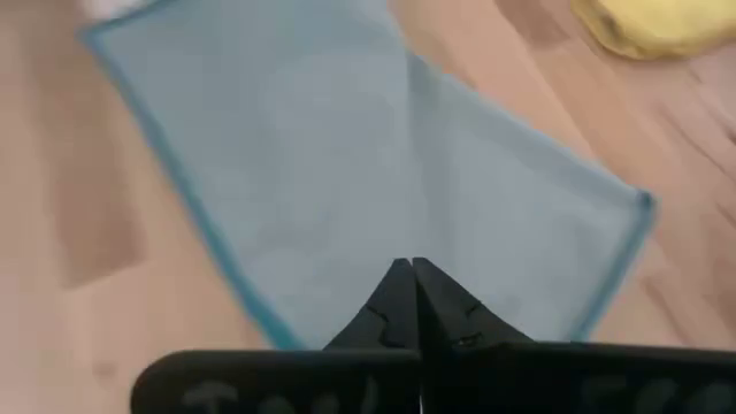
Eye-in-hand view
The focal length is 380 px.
In the gripper's own frame, what is the left/right and up/down move toward the light blue towel at <349, 166>? -> left by 0.023 meters; up by 0.002 meters
The light blue towel at <349, 166> is how far from the camera? -> roughly 0.219 meters
how much to nudge the hand left or right for the yellow towel at <648, 29> -> right by 0.169 meters
If the end effector travels 0.1 meters straight along where it's pointed, does it stop short of the yellow towel at <648, 29>? -> yes
